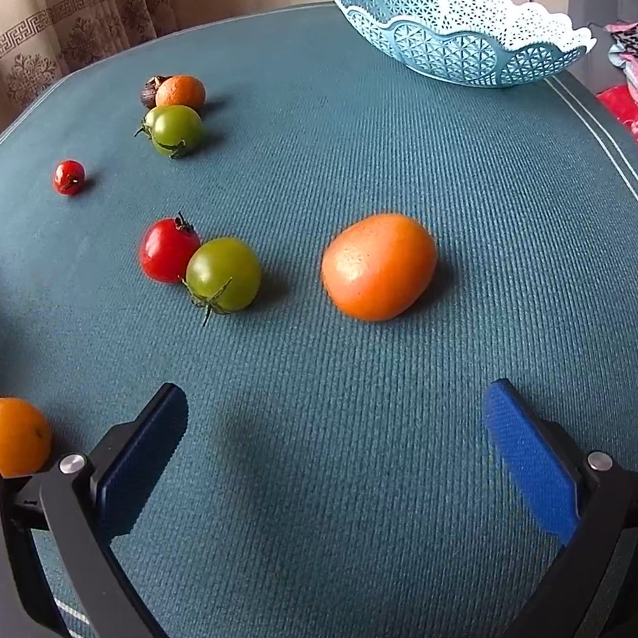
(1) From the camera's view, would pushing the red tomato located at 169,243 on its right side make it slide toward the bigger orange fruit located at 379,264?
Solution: no
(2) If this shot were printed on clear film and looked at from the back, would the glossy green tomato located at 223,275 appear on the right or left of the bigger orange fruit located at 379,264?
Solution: right
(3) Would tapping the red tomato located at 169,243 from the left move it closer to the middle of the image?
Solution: yes
